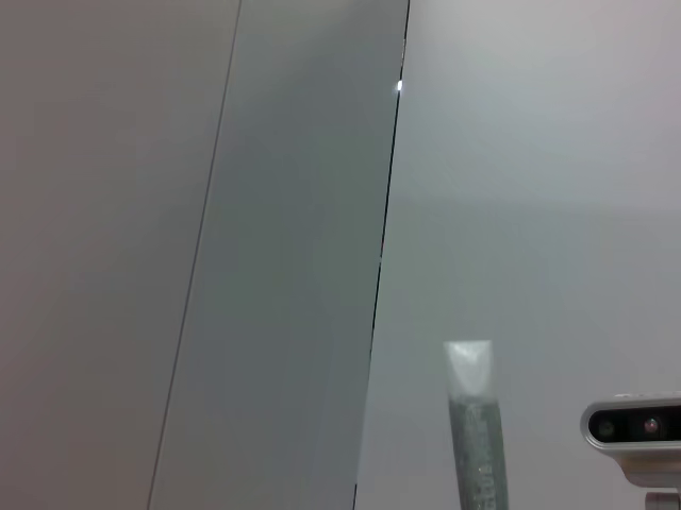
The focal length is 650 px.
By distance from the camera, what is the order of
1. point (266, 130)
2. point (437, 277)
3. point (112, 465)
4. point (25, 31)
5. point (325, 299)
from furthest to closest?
point (437, 277) → point (325, 299) → point (266, 130) → point (112, 465) → point (25, 31)

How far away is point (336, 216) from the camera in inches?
28.83

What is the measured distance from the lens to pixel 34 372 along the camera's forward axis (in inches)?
14.03

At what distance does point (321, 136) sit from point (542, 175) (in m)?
0.312

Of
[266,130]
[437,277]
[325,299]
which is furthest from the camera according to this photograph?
[437,277]

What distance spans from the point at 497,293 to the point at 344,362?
21.4 centimetres

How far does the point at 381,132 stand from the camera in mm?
861

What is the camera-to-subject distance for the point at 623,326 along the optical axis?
0.757 metres

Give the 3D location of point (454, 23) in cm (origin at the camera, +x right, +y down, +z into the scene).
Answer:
(17.3, -33.1, 92.4)

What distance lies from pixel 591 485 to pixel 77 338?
1.949ft

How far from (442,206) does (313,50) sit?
0.293 m

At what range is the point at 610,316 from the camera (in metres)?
0.764

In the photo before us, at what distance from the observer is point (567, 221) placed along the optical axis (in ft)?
2.640

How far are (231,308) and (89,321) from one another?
0.511 ft

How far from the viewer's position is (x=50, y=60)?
1.178 ft

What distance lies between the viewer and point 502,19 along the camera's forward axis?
903 mm

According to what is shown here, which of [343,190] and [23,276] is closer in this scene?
[23,276]

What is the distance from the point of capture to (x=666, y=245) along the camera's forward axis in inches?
30.00

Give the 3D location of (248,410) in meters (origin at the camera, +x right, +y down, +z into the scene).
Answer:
(-0.073, 0.134, 0.564)

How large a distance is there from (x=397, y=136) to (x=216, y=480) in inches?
21.59

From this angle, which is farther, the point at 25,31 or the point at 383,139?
the point at 383,139

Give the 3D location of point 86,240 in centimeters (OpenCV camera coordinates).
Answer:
(-14.6, -1.0, 38.8)

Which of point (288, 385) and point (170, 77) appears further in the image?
point (288, 385)
